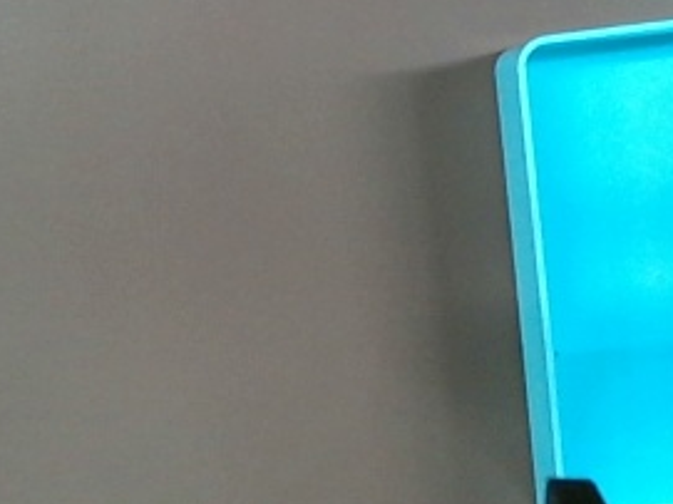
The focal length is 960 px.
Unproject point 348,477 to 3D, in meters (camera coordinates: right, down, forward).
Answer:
(0.008, 0.138, 0.613)

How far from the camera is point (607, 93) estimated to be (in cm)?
56.6

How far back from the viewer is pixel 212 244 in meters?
0.575

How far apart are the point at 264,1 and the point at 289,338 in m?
0.202

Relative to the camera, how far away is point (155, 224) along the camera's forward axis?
570mm

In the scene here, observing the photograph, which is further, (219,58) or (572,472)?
(572,472)

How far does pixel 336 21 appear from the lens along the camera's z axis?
21.57 inches

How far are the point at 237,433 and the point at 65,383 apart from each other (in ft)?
0.354

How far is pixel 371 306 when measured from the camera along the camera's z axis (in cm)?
58.8

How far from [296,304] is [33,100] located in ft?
0.642

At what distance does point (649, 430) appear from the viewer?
616 millimetres

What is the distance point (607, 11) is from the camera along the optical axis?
0.555 metres

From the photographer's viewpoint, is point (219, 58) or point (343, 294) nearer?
point (219, 58)

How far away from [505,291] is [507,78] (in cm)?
14.5

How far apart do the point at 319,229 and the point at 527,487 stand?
0.212 m

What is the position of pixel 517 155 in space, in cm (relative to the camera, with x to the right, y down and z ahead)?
(9.6, -5.2, 51.1)

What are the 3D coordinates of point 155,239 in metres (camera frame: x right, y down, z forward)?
(-0.107, -0.008, 0.572)

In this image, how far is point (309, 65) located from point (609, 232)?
0.208 meters

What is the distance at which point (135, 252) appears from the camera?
573 mm

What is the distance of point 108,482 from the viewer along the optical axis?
60.6cm

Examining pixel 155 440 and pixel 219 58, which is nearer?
pixel 219 58
